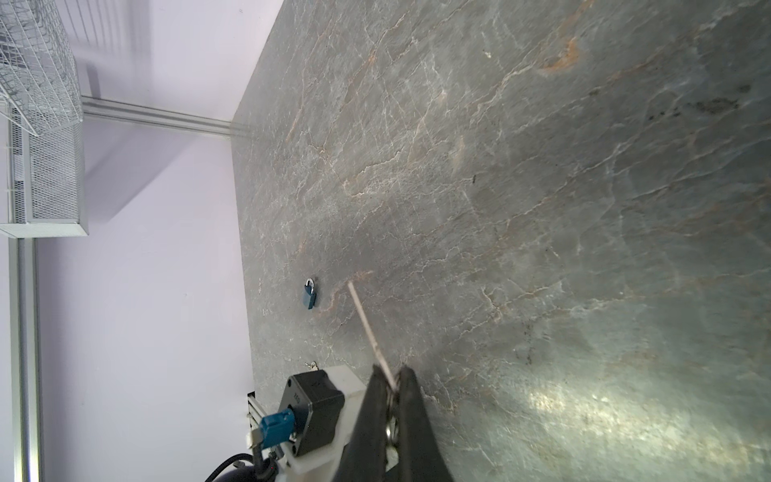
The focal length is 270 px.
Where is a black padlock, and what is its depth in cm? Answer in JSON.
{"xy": [309, 293], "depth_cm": 39.0}
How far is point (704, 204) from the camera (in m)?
0.111
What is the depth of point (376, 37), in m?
0.260
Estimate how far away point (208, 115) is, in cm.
74.9
